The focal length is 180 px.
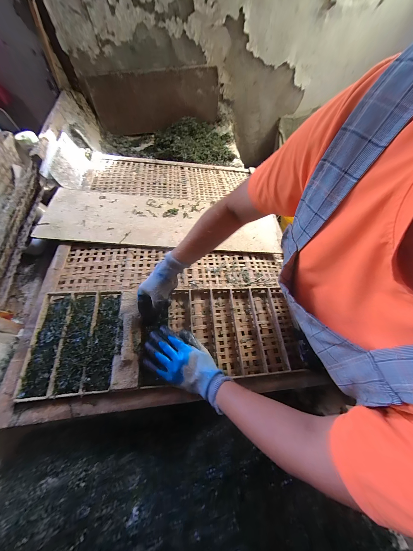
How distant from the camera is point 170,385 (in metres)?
0.40

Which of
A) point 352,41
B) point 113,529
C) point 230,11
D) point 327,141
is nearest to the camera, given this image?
point 327,141

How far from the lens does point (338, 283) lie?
0.22m

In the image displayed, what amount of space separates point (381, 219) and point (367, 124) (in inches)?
3.29

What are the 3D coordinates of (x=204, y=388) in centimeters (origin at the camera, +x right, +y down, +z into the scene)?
(-0.5, 22.9, 37.5)

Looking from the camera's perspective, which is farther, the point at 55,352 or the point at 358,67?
the point at 358,67

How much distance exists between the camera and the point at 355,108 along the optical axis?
16.4 cm

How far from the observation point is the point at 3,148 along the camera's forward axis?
62.5 cm

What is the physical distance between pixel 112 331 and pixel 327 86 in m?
1.87

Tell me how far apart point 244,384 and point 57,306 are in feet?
1.62

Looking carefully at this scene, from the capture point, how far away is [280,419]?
10.56 inches

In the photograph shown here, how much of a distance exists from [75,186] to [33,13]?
0.75 metres

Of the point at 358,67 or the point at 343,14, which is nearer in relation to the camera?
the point at 343,14

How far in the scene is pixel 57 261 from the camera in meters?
0.54

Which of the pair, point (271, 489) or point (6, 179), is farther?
point (6, 179)

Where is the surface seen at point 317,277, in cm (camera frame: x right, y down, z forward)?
(14.8, 0.3, 24.6)

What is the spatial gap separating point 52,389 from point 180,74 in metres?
1.51

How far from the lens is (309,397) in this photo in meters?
0.48

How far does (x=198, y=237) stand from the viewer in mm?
394

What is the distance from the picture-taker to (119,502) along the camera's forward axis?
0.36 m

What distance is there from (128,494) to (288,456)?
352 millimetres

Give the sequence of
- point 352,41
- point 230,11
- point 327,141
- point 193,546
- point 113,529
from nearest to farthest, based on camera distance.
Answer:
1. point 327,141
2. point 193,546
3. point 113,529
4. point 230,11
5. point 352,41

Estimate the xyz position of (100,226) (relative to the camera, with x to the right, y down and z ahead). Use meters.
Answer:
(-0.350, -0.161, 0.611)
